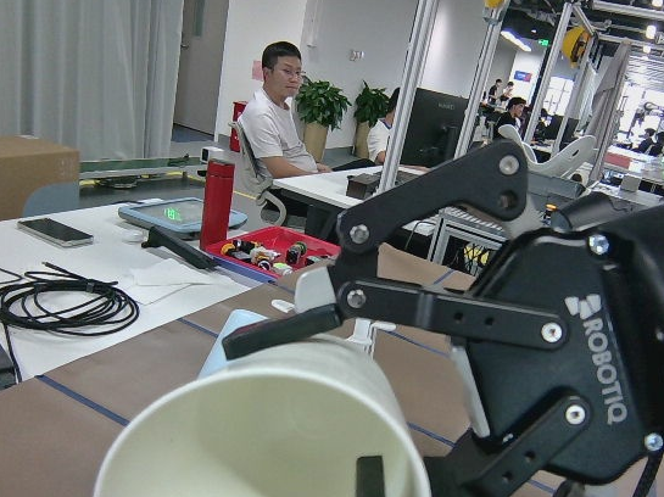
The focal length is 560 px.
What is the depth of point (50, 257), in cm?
117.0
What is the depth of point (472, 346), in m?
0.17
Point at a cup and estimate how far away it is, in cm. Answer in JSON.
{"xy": [245, 454], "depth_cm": 20.2}
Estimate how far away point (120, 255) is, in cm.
125.2
